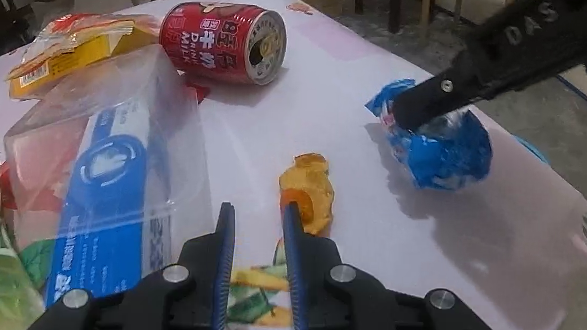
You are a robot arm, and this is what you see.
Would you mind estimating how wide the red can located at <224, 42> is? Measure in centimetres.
6.0 cm.
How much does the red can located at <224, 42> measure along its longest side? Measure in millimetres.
107 mm.
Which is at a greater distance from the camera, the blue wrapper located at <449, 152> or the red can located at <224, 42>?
The red can.
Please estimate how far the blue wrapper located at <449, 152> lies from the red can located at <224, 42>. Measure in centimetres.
16.7 cm.
